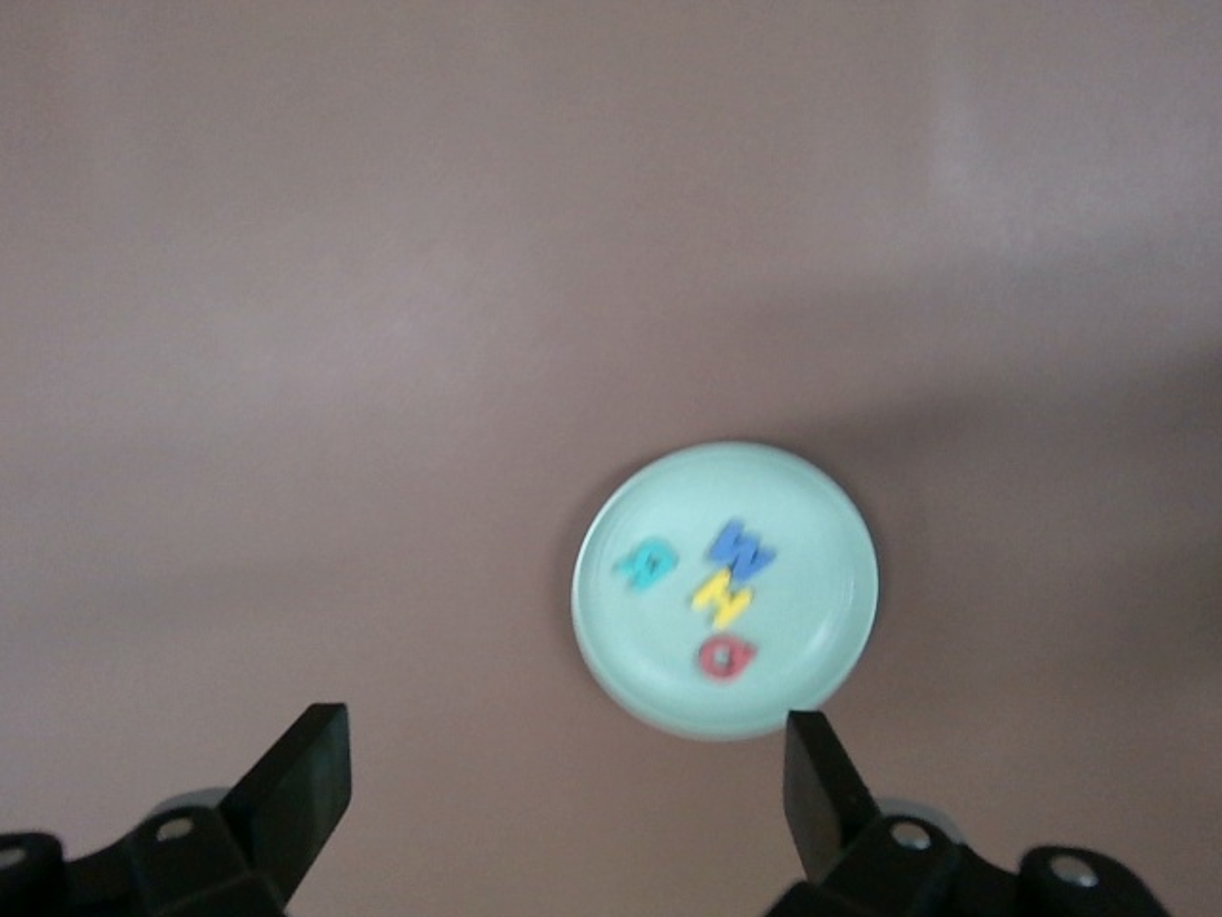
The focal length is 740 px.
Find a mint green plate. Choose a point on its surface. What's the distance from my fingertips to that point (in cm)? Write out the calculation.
Where the fingertips would meet: at (570, 746), depth: about 16.4 cm
Mint green plate: at (728, 572), depth: about 50.2 cm
Forward = object depth - fingertip depth = 50.2 - 16.4 = 33.8 cm
Right of the fingertips: about 8.6 cm
Down from the fingertips: about 0.9 cm
Straight-line distance = sqrt(forward^2 + right^2 + down^2) = sqrt(33.8^2 + 8.6^2 + 0.9^2) = 34.9 cm
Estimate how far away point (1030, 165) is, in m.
0.460
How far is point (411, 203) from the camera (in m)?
0.464
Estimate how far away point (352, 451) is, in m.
0.495
